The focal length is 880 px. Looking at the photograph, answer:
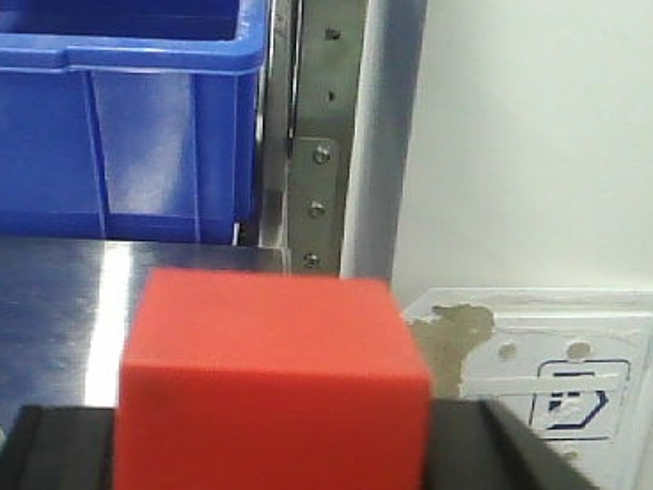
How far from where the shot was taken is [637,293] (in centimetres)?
87.0

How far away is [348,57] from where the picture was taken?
641 mm

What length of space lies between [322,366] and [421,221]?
0.720m

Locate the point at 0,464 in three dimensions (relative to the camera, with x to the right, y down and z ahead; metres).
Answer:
(-0.037, 0.025, 0.098)

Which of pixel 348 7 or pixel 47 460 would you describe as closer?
pixel 47 460

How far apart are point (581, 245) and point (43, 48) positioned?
53.5 cm

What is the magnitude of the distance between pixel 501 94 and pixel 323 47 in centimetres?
18.5

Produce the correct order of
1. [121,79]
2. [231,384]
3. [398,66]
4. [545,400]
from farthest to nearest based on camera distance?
1. [545,400]
2. [398,66]
3. [121,79]
4. [231,384]

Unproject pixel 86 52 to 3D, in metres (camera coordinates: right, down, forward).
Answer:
(-0.136, -0.109, 0.489)

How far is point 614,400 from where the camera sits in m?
0.932

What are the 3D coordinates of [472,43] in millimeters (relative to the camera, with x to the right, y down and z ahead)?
(118, -164, 724)

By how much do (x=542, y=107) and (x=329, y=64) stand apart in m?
0.211

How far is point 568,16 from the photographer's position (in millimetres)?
717

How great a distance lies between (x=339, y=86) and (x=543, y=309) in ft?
1.132

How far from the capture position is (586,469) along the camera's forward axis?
0.974 meters

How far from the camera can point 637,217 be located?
0.822 meters

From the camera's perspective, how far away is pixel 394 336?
0.328 feet

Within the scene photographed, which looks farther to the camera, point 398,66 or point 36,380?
point 398,66

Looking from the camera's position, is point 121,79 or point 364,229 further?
point 364,229

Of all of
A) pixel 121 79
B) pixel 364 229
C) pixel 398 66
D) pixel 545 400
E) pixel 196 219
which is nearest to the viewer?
pixel 121 79

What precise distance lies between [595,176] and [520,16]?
0.167m

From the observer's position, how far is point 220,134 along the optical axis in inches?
21.10

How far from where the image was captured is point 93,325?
0.490 meters
